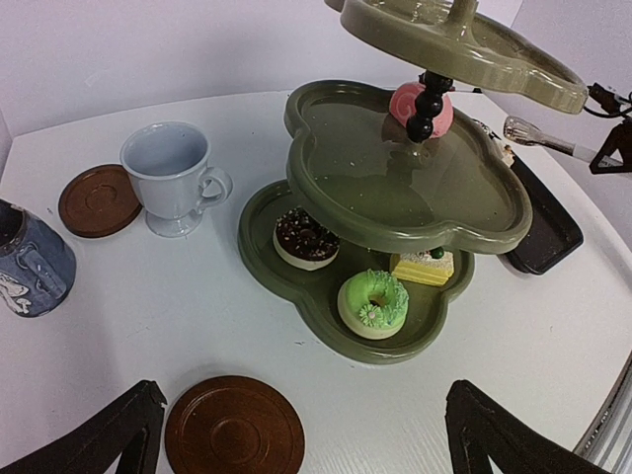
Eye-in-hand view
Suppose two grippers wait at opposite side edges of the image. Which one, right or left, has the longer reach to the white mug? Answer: right
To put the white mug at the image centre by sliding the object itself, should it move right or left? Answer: right
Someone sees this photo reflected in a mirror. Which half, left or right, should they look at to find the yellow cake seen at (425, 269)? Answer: left
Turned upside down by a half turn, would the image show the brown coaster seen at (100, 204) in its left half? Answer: no
